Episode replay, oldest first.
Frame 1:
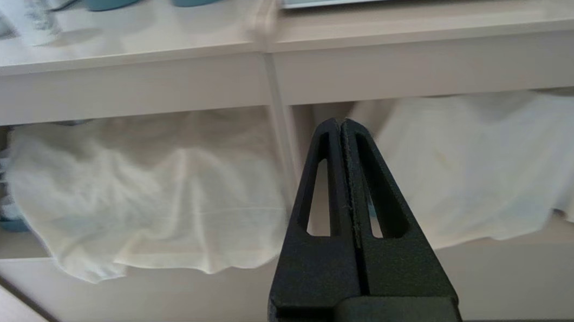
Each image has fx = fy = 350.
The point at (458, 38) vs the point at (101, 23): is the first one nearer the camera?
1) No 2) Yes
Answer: 2
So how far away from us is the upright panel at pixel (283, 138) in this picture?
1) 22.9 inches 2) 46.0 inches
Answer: 1
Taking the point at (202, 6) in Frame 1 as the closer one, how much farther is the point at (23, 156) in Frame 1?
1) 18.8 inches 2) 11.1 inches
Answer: 2
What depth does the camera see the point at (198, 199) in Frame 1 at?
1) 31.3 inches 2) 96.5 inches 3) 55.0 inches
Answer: 1
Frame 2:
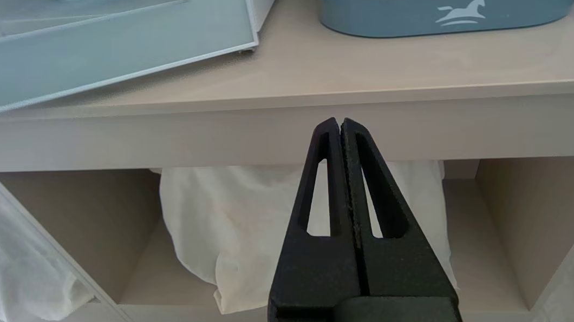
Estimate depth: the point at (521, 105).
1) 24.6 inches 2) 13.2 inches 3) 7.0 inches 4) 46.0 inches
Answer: 2
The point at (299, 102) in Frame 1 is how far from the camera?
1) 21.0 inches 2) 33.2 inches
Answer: 1
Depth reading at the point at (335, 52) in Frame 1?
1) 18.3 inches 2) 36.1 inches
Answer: 1
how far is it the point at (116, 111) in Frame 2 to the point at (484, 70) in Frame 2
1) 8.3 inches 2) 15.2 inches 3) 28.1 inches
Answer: 2
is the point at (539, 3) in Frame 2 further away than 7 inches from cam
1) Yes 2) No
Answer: 1
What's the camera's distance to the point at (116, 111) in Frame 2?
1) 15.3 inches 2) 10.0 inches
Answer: 1
